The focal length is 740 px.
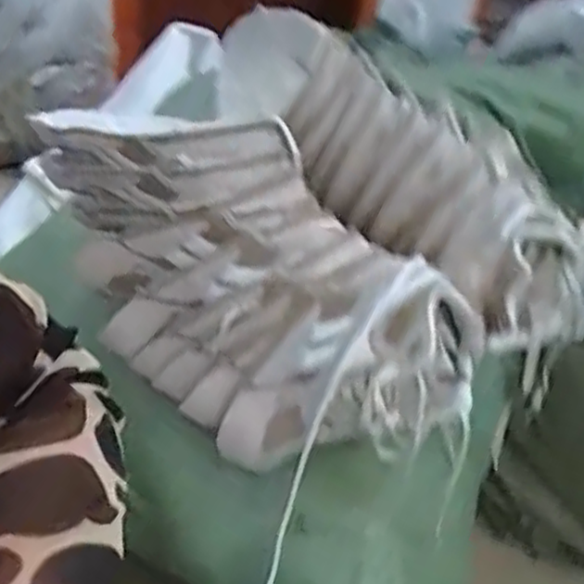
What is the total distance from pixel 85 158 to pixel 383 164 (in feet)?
0.943

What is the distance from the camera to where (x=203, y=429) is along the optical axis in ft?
2.073

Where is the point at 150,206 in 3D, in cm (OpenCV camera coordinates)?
(-12.2, -7.4, 63.8)

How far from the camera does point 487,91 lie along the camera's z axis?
0.971 meters

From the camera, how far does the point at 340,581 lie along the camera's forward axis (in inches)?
24.37

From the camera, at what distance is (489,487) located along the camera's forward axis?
935 millimetres

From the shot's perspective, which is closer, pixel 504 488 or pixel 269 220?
pixel 269 220

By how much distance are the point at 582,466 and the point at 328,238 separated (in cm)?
44.1

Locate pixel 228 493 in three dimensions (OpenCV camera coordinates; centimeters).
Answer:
(-5.3, 16.9, 61.6)

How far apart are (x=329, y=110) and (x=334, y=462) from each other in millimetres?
367

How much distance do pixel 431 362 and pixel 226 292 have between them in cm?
17.6

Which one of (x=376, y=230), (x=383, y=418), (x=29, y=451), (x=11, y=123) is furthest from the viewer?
(x=11, y=123)

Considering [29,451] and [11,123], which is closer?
[29,451]

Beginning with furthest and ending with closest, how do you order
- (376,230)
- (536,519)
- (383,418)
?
(536,519)
(376,230)
(383,418)

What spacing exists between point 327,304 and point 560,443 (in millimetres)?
400

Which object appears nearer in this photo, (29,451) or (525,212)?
(29,451)

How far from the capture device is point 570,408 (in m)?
0.812

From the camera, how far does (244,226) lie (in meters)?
0.608

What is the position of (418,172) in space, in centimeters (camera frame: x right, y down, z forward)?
(11.9, -11.2, 70.0)

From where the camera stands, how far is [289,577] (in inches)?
24.07

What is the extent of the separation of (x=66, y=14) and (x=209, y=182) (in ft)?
3.663

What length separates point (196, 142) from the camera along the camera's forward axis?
64.2cm

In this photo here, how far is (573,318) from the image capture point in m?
0.690
